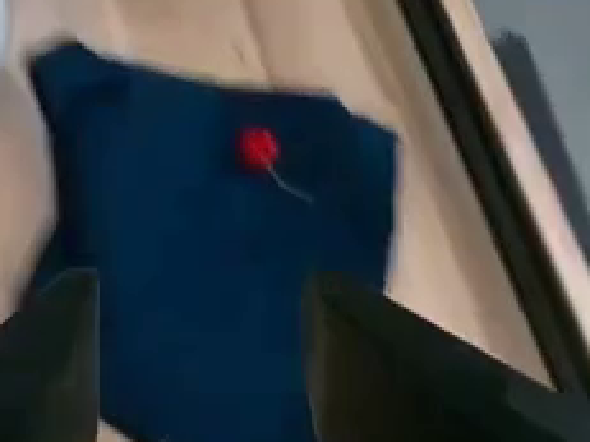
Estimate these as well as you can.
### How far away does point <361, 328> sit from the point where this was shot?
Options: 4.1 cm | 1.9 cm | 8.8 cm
8.8 cm

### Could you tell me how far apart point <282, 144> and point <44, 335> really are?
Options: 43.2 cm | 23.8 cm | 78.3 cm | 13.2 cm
43.2 cm

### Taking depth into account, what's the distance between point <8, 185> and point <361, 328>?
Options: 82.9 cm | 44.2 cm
44.2 cm

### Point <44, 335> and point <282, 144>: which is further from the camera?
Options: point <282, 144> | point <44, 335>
point <282, 144>

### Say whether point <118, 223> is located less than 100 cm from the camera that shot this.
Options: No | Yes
Yes

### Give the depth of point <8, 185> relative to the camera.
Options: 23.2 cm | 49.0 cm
49.0 cm

